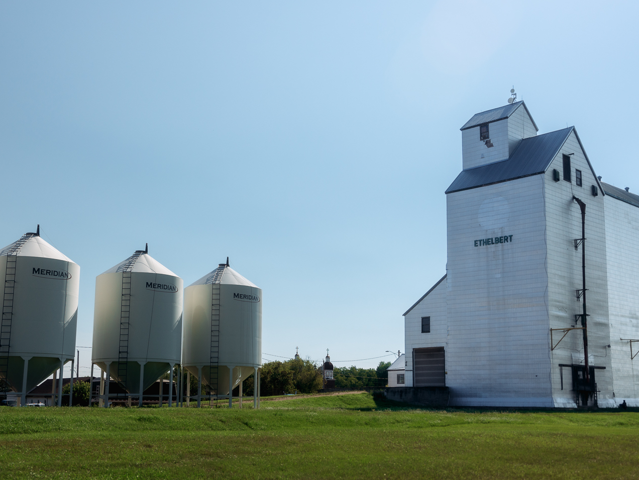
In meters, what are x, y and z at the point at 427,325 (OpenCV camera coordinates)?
(9.39, 7.42, 60.50)

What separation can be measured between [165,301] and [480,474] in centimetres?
2856

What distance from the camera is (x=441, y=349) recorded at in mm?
61415

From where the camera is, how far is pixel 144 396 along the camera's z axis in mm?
42925

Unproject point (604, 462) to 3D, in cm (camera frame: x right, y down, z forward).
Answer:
(806, 630, 1976)

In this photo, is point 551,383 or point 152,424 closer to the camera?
point 152,424

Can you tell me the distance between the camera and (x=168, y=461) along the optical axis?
19010 millimetres

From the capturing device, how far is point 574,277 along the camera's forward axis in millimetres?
55210

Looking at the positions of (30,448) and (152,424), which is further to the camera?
(152,424)

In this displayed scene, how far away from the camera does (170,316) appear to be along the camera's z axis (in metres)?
42.7

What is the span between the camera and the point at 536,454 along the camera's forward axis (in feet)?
70.0

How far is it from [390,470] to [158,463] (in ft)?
20.3

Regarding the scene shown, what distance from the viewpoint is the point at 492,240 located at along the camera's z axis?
55842 mm

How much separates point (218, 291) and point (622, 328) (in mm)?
34686

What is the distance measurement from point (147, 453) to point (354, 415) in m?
18.5

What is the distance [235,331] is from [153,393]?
2729cm

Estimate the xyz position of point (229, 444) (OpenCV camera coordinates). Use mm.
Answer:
(-2964, 6691, 22607)

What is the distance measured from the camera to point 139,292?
41.9m

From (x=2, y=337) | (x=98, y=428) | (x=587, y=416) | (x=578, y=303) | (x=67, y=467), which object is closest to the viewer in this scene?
(x=67, y=467)

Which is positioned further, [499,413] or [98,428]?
[499,413]

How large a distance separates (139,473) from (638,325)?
53.8 meters

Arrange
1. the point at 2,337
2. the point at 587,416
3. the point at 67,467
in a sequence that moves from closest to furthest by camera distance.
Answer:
the point at 67,467
the point at 2,337
the point at 587,416

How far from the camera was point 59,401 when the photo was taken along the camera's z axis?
36994 mm
